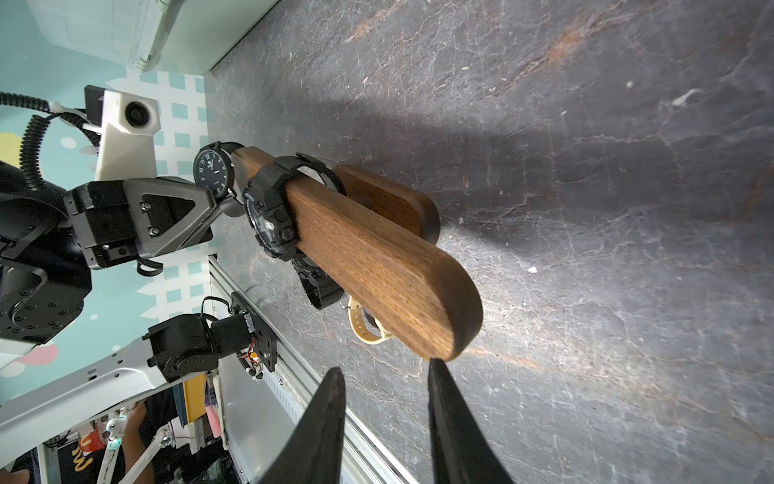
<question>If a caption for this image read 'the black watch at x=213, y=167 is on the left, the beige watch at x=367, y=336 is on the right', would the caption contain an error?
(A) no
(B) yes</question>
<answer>A</answer>
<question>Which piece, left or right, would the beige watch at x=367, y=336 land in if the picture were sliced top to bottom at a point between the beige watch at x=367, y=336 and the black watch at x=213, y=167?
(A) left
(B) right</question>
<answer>B</answer>
